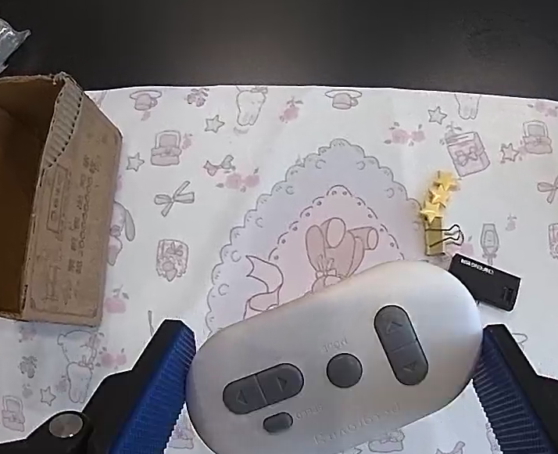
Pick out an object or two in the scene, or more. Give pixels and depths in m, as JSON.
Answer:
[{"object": "white oval remote", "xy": [329, 366], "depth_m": 0.105}]

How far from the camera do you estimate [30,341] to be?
1.457 feet

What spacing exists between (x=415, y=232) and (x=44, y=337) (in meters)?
0.381

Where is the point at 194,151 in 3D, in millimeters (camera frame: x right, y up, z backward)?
(-84, 74, -470)

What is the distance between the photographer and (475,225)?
1.393 feet

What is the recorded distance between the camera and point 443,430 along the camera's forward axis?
38.6cm

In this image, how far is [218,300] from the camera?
434 millimetres

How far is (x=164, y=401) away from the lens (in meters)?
0.099

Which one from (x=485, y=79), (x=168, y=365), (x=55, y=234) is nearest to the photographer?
(x=168, y=365)

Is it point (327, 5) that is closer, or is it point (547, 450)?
point (547, 450)

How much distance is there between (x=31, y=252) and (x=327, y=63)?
0.337 m

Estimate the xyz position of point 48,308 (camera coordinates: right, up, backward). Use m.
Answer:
(-0.182, -0.065, -0.345)

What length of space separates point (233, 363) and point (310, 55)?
430mm

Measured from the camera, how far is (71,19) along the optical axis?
533 millimetres

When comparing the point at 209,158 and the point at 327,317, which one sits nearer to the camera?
the point at 327,317

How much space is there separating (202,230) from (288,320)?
1.136 ft

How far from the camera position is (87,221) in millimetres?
408

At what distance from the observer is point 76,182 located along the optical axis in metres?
0.385
